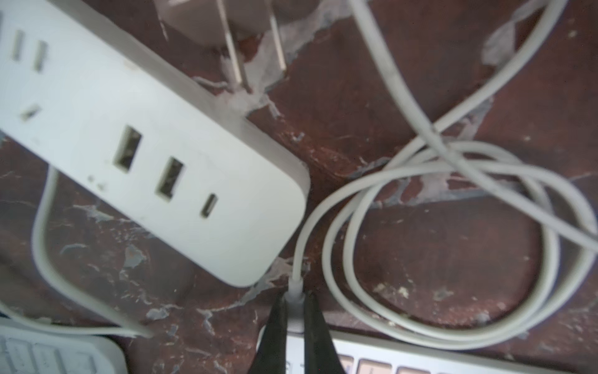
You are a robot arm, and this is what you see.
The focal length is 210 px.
* **the power strip near column 100, row 108 horizontal side vs hand:** Left
* **Aim at the power strip near column 100, row 108 image vertical direction:** Up
